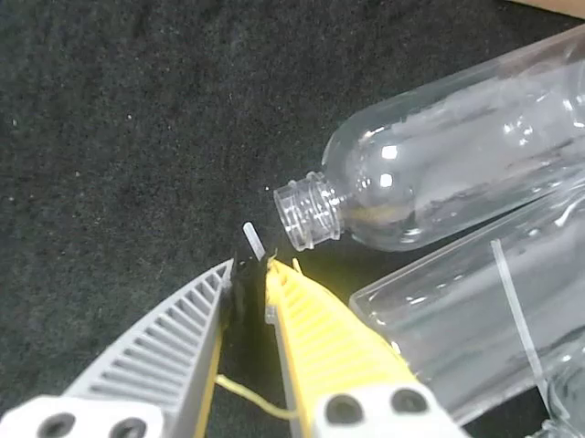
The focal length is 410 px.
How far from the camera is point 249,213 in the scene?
145 mm

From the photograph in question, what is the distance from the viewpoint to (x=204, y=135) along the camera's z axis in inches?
5.74

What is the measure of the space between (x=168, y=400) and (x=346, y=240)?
0.085 meters

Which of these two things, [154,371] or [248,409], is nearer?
[154,371]

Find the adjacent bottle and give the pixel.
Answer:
(474,319)

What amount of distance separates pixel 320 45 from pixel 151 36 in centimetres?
6.0

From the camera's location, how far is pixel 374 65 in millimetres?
151

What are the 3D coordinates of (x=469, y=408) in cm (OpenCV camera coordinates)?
(6.2, 6.4, 13.8)

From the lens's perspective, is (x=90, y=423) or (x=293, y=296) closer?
(x=90, y=423)

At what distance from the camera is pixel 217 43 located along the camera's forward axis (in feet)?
0.488

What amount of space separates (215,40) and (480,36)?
97mm

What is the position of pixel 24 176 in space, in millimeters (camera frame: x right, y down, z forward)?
(-88, -13, 142)

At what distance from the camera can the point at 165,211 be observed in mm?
143

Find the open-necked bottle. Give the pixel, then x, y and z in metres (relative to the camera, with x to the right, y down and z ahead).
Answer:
(440, 182), at (0.053, -0.011, 0.140)

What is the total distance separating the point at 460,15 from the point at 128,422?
0.543ft

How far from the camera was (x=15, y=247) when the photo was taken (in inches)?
5.51

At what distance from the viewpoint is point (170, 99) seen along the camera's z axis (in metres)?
0.146

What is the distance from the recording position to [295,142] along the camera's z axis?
0.484 feet
